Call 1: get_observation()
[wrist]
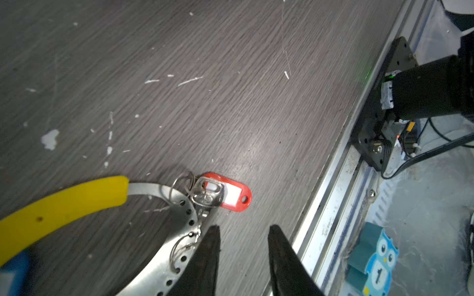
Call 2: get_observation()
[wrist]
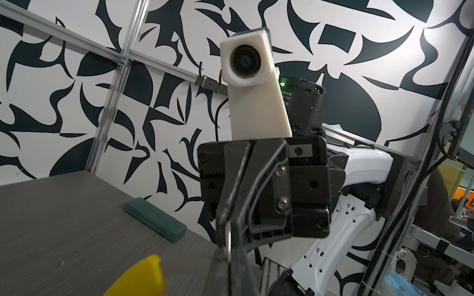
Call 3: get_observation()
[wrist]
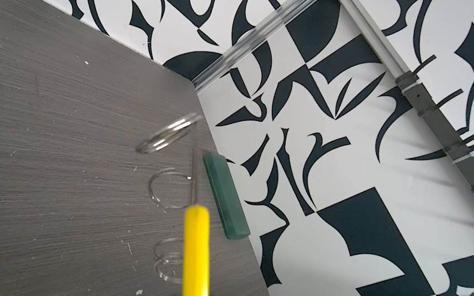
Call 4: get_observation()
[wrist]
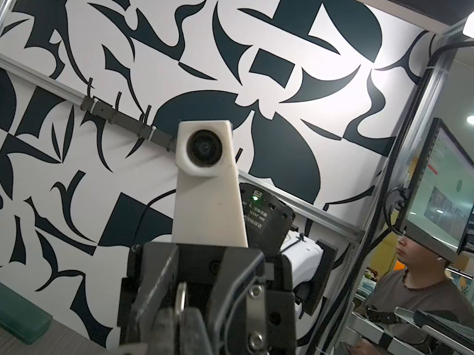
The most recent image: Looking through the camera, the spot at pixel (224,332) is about 15 cm away.
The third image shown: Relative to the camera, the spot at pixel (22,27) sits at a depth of 43 cm.
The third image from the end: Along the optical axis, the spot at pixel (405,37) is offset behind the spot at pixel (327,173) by 50 cm.
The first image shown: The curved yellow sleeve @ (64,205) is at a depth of 9 cm.
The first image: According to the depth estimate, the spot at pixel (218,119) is 14 cm from the camera.
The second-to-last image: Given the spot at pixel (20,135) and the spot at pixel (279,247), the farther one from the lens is the spot at pixel (279,247).
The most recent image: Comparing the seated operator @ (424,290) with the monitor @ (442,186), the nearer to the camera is the monitor.
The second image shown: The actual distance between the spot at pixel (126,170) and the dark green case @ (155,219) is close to 29 cm.
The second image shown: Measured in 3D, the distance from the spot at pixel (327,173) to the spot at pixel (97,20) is 83 cm.
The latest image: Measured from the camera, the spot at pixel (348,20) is 78 cm away.
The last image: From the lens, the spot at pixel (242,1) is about 75 cm away.
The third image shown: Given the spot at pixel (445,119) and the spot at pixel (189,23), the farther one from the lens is the spot at pixel (189,23).
